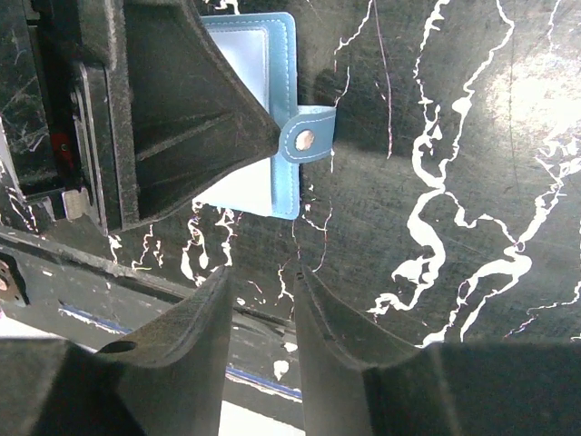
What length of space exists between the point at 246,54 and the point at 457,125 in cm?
10.1

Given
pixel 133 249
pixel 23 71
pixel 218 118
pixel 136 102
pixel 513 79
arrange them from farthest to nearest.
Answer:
1. pixel 133 249
2. pixel 513 79
3. pixel 218 118
4. pixel 136 102
5. pixel 23 71

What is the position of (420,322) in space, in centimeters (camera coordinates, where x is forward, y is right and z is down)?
(25.2, 8.2, 6.6)

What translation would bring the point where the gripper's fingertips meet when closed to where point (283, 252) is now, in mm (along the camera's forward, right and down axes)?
(104, 6, 2)

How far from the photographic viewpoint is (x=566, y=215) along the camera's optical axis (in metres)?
0.19

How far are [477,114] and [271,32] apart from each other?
0.10 meters

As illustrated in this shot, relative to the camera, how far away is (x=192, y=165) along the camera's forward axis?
13.9cm

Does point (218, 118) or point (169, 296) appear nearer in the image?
point (218, 118)

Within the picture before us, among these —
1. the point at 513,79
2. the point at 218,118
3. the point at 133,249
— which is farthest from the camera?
the point at 133,249

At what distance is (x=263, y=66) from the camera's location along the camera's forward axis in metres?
0.18

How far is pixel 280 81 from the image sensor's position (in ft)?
0.60

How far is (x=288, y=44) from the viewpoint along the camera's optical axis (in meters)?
0.17

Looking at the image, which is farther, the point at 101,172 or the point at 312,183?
the point at 312,183

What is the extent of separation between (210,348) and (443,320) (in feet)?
0.65

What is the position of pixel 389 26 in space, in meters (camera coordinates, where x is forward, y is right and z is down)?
(0.164, 0.040, -0.078)

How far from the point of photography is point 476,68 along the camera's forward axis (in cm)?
16.4

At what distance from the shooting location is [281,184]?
20.8 centimetres

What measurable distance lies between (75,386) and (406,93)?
0.17 meters

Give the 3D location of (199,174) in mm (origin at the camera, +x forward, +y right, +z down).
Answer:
(142, -34, -16)

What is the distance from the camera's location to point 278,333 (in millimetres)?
307

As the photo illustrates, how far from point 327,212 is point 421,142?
64mm

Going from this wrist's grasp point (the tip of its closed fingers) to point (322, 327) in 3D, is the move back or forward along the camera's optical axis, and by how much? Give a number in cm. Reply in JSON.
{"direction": "back", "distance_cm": 6.2}

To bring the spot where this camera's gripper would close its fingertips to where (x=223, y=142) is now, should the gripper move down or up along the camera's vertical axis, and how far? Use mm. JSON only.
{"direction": "up", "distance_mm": 49}

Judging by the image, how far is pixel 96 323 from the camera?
38.1cm

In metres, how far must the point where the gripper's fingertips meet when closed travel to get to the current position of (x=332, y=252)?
0.10

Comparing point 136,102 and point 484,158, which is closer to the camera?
point 136,102
